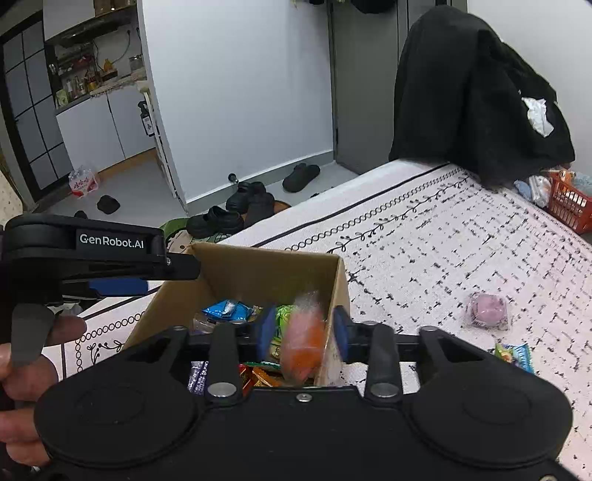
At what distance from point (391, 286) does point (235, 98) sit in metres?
1.19

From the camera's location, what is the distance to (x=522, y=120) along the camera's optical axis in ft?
1.32

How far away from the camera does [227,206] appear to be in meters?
1.26

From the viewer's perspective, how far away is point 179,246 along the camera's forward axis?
44.44 inches

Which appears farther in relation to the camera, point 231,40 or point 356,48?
point 356,48

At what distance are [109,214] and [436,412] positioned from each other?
1.89m

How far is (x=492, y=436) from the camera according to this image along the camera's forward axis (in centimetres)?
3.4

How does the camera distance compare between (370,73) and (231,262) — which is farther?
(370,73)

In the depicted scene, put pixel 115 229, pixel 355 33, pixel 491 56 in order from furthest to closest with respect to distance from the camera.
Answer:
pixel 355 33
pixel 491 56
pixel 115 229

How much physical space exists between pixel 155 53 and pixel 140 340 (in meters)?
1.18

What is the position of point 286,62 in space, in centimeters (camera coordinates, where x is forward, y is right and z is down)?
(116.6, -9.2, -91.1)

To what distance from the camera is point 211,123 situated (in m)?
1.15

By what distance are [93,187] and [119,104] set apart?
28.22 inches

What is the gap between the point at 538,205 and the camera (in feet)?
1.38

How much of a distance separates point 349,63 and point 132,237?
147.1 cm

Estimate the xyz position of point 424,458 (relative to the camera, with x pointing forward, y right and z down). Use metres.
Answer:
(0.035, 0.022, 0.039)

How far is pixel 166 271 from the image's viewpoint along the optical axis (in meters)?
0.14

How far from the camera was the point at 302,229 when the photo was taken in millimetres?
406

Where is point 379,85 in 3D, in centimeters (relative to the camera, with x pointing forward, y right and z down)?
(112.3, 35.5, -75.3)

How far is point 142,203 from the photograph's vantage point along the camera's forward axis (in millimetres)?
1472

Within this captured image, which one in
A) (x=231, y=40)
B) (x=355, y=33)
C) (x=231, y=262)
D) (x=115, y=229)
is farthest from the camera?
(x=355, y=33)

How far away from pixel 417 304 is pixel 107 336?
391 millimetres

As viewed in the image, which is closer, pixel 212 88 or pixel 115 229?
pixel 115 229
